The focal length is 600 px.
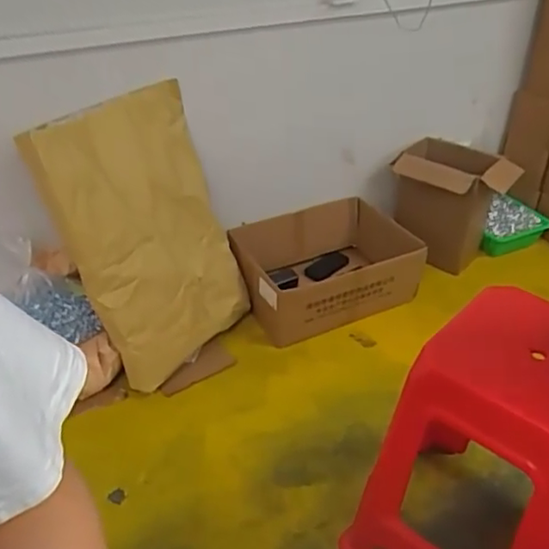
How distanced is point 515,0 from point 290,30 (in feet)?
2.744

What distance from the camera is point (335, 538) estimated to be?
129.4cm

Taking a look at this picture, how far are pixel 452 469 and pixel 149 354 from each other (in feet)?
2.603

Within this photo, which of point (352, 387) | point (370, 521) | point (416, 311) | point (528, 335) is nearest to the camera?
point (528, 335)

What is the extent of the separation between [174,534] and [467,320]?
2.550ft

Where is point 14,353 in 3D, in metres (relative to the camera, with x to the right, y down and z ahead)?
(-0.131, 0.039, 0.299)

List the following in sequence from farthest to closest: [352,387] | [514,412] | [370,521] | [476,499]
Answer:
1. [352,387]
2. [476,499]
3. [370,521]
4. [514,412]

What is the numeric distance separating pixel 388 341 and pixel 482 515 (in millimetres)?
668

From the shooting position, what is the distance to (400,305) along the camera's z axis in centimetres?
188.5

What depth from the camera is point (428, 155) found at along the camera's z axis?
2.003 m

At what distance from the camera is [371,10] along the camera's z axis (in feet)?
5.648

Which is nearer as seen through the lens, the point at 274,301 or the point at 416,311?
the point at 274,301

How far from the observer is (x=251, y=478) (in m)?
1.401

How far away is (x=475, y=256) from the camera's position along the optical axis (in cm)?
213.3

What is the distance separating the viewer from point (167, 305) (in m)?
1.538

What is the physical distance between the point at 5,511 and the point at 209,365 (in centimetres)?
140.2

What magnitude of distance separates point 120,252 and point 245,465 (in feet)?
1.979

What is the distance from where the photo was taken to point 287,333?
5.865 ft

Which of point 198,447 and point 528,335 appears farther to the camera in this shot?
point 198,447

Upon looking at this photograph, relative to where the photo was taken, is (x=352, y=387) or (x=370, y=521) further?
(x=352, y=387)

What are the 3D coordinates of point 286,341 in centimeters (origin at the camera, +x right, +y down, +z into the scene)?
(3.7, 19.9, 179.3)

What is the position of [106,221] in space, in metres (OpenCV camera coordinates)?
(-0.414, -0.130, 1.471)

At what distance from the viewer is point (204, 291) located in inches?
63.91
